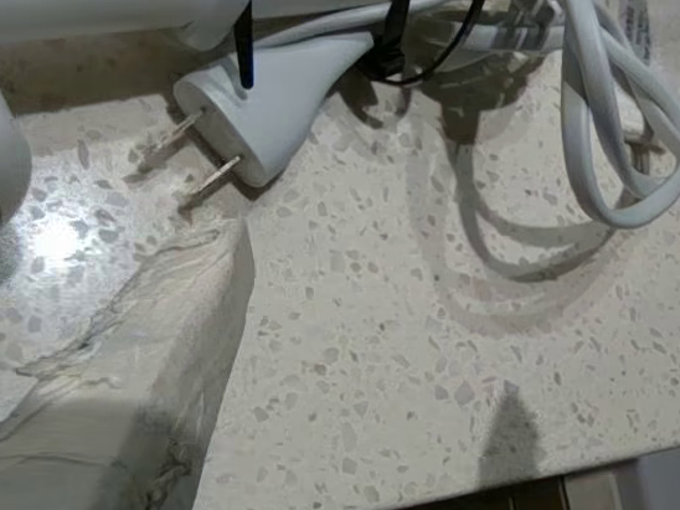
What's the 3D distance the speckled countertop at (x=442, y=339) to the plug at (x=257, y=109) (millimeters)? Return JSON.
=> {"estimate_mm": 77}
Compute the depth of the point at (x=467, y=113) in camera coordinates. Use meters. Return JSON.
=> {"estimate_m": 0.249}
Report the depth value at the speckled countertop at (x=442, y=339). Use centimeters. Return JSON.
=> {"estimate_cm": 21.8}
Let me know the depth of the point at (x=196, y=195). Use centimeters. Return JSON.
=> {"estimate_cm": 20.2}
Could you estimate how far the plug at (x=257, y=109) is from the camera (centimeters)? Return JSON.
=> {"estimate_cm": 19.3}
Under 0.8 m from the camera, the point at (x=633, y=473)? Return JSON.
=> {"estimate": true}
